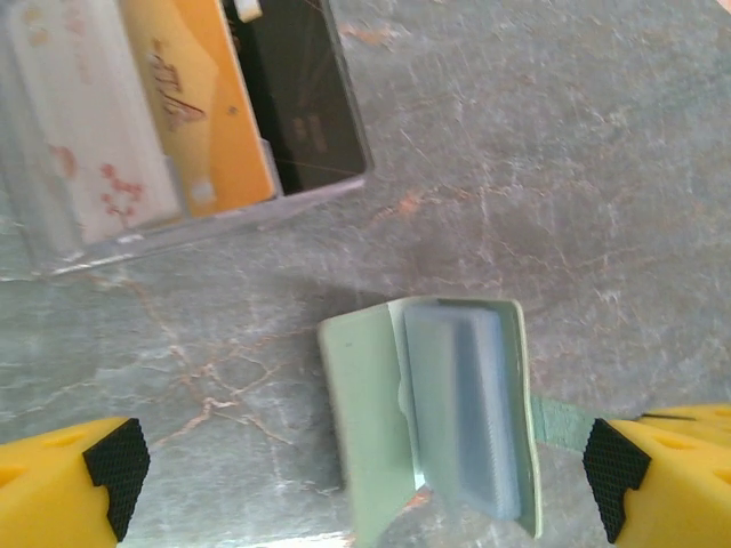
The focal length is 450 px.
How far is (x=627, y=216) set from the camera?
0.382m

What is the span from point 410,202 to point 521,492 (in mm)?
160

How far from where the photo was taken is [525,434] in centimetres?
19.1

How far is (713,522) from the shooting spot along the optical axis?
6.2 centimetres

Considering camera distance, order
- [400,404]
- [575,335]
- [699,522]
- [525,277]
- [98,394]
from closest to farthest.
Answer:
[699,522] → [98,394] → [400,404] → [525,277] → [575,335]

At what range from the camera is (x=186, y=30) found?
15.9 centimetres

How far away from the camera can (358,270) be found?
24.3 cm

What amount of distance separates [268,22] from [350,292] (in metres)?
0.130

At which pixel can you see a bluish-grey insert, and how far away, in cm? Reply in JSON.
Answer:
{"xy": [475, 411], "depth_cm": 19.8}

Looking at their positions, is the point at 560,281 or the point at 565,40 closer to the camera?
the point at 560,281

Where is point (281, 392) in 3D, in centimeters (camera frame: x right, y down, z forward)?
(-3.8, 5.6, 21.6)

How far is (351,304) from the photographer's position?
240 millimetres

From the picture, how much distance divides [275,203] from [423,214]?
0.404 feet

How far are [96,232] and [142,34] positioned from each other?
0.074 metres

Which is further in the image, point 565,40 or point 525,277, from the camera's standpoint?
point 565,40

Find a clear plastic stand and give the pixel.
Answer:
[170, 217]

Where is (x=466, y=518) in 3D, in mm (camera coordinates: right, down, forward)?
(64, 146, 267)

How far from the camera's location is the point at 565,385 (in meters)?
0.322

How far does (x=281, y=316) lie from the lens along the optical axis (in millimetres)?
219

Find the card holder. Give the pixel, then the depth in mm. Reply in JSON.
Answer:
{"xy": [371, 434], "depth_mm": 223}
